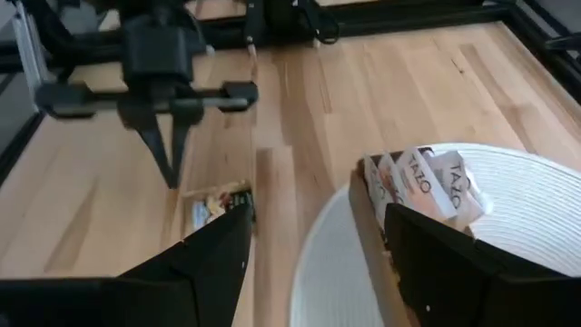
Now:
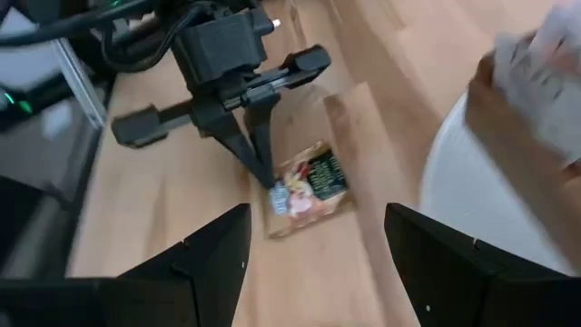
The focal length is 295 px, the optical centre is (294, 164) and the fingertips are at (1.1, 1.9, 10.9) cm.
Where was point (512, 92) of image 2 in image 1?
[370, 186]
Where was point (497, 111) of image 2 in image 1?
[361, 197]
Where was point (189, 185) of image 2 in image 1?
[120, 193]
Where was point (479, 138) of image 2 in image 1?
[353, 211]
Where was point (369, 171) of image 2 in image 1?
[275, 214]
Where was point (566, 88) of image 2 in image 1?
[385, 196]
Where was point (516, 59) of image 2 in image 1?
[371, 169]
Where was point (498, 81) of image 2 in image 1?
[366, 176]
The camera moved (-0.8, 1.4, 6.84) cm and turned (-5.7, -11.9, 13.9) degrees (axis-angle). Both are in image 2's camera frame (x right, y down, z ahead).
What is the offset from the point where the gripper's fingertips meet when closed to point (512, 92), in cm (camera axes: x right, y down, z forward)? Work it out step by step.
Same point in image 1: (370, 186)
Lens distortion: small
Corrected for the turn = (370, 186) rotated by (5.7, 11.9, -13.9) degrees = (439, 129)
Shift in x = 439 - 512 = -73 px
Pixels from centre = 439 - 294 = 145 px
Depth = (focal length · move right - pixels from centre · move ahead) / shift = (295 · (-0.8) - 145 · 6.84) / (-73) = (-236 - 991.8) / (-73) = -1227.8 / (-73) = 16.8 cm
Right of the camera = (x - centre x) · depth / focal length = (512 - 294) · 16.8 / 295 = 12.4 cm
Down from the camera = (y - centre y) · depth / focal length = (92 - 164) · 16.8 / 295 = -4.1 cm
Offset = (right, down, depth) - fingertips = (12.4, -4.1, 16.8) - (1.1, 1.9, 10.9) = (11.3, -6.0, 5.9) cm
Between the fingers? no
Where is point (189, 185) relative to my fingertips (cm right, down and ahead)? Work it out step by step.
Same point in image 1: (120, 193)
Lens distortion: small
Corrected for the turn = (120, 193) rotated by (5.7, 11.9, -13.9) degrees = (202, 192)
Shift in x = 202 - 189 = 13 px
Pixels from centre = 202 - 294 = -92 px
Depth = (focal length · move right - pixels from centre · move ahead) / shift = (295 · (-0.8) - (-92) · 6.84) / 13 = (-236 - (-629.28)) / 13 = 393.28 / 13 = 30.3 cm
Right of the camera ≈ -10.9 cm
Down from the camera ≈ 2.2 cm
Offset = (right, down, depth) - fingertips = (-10.9, 2.2, 30.3) - (1.1, 1.9, 10.9) = (-12.0, 0.3, 19.4) cm
Between the fingers? no
